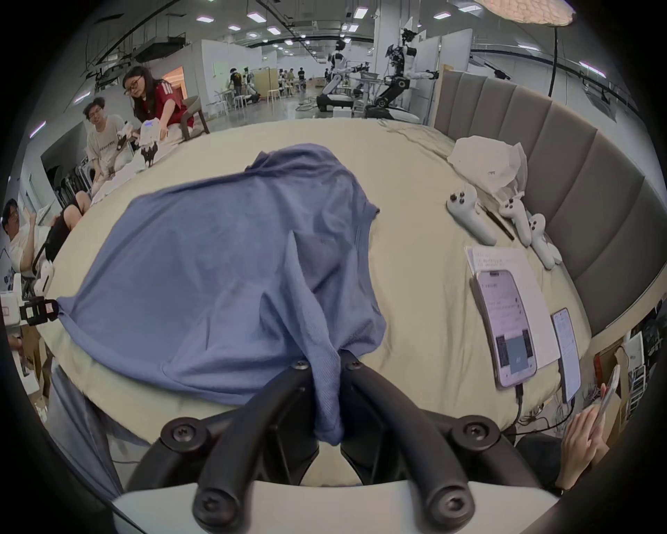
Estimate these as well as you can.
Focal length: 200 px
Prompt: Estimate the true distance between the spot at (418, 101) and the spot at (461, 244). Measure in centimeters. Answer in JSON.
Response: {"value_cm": 397.9}

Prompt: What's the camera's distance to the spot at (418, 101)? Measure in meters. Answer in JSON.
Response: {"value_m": 2.547}

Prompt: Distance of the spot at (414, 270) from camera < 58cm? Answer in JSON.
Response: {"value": true}

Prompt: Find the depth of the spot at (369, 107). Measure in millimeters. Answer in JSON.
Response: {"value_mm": 1963}

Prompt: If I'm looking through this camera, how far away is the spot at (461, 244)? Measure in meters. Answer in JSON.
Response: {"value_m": 0.283}

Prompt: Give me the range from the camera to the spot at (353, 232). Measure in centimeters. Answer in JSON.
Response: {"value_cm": 27.8}

